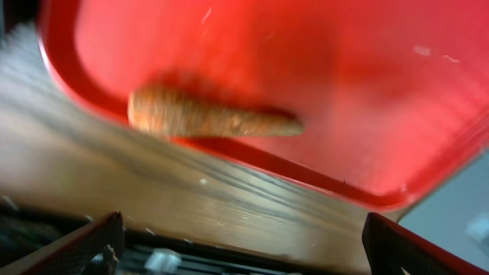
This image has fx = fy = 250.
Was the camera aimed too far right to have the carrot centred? yes
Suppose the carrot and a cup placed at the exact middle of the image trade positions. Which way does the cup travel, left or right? left
